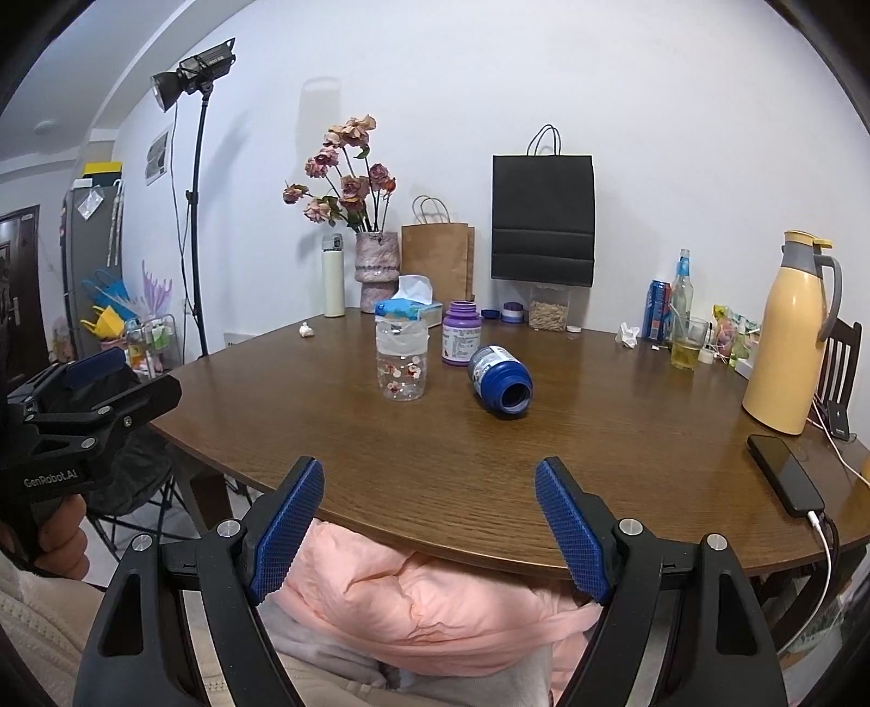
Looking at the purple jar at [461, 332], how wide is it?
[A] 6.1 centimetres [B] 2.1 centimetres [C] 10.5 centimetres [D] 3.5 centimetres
A

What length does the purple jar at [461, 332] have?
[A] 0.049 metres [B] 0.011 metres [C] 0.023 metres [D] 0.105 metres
D

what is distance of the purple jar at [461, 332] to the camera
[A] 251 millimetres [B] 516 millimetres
B

